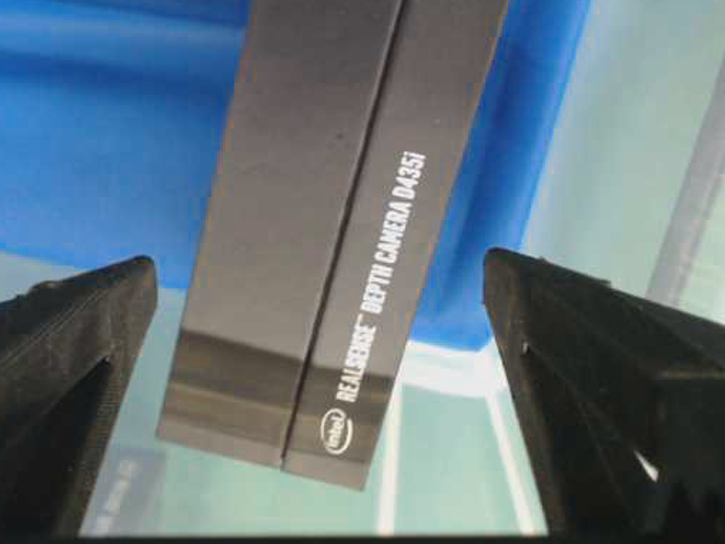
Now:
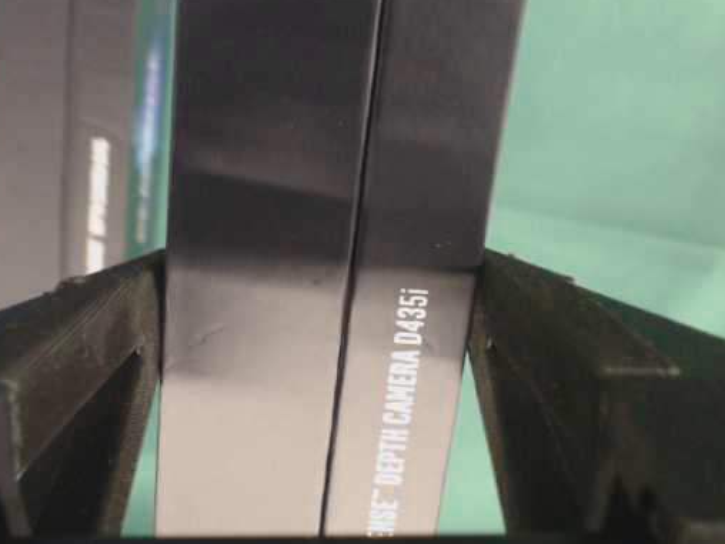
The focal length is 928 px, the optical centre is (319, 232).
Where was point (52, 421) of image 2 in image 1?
on the gripper
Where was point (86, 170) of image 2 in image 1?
out of view
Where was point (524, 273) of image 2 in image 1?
on the gripper
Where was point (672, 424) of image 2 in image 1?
on the gripper
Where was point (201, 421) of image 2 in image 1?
out of view
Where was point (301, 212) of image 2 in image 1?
out of view
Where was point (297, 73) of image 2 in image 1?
out of view
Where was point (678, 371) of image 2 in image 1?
on the gripper
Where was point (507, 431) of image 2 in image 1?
on the gripper
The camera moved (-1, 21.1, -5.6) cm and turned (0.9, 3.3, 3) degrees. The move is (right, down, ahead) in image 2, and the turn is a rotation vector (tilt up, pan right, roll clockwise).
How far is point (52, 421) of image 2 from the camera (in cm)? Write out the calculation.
Match in image 1: it moves with the camera, so can't triangulate
Depth ≈ 10.9 cm
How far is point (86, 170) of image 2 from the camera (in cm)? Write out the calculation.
Match in image 1: out of view, so can't triangulate
Depth ≈ 34.7 cm
